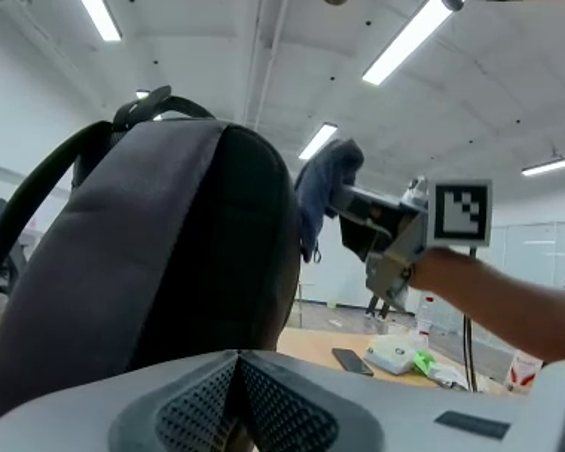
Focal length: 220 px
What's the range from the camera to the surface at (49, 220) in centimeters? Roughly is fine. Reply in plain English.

Approximately 247 centimeters.

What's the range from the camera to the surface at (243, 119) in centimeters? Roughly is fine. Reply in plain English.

Approximately 401 centimeters.

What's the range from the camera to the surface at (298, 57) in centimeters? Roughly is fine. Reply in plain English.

Approximately 274 centimeters.

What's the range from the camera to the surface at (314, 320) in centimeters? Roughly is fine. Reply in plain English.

Approximately 379 centimeters.

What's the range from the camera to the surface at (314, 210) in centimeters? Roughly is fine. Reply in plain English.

Approximately 24 centimeters.

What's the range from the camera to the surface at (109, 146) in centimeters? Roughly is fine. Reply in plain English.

Approximately 19 centimeters.

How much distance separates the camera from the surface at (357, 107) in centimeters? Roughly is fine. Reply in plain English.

The depth is 372 centimeters.

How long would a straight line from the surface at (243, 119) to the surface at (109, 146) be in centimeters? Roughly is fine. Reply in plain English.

Estimated: 431 centimeters.

